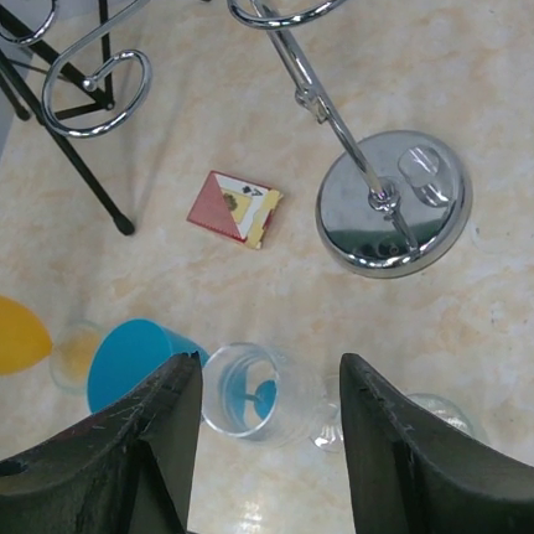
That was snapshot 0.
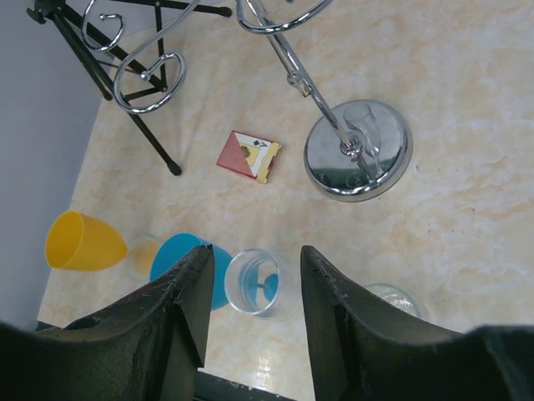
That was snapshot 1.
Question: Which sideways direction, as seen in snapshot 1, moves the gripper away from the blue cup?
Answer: Right.

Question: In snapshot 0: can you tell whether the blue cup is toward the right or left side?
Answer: Left.

